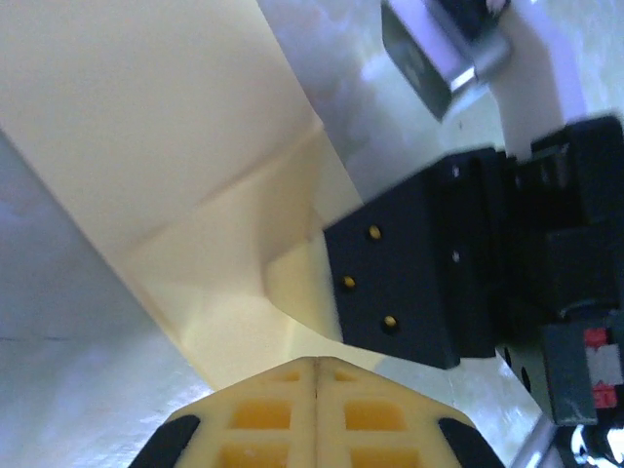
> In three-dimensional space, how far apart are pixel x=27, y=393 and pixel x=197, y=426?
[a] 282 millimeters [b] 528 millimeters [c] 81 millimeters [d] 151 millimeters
c
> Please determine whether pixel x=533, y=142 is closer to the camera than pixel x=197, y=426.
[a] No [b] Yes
a
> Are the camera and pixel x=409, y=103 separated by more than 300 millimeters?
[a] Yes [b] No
b
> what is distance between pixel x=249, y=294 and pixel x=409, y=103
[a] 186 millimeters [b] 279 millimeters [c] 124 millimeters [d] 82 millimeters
c
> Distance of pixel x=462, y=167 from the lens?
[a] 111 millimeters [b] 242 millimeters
a
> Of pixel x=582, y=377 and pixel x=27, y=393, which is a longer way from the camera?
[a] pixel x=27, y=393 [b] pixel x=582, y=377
a
